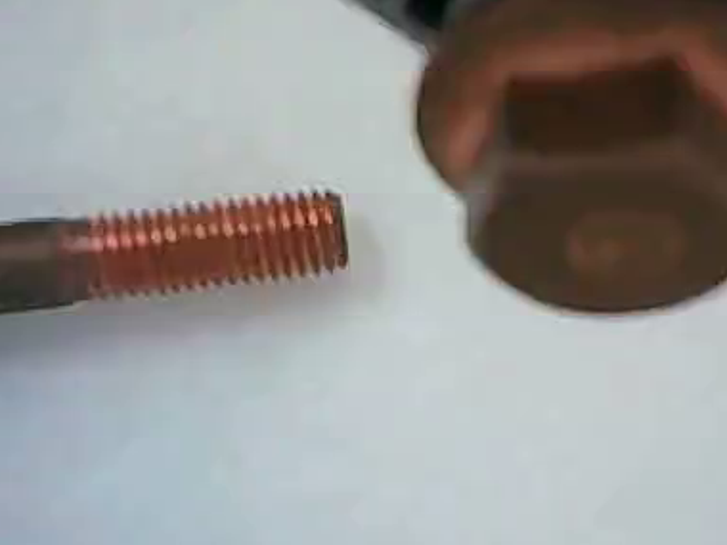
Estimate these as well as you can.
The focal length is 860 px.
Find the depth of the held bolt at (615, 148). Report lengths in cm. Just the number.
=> 6.2
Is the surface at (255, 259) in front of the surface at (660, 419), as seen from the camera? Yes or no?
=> Yes
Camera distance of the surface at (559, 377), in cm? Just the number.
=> 22.0
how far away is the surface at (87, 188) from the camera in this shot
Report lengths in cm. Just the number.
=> 22.8
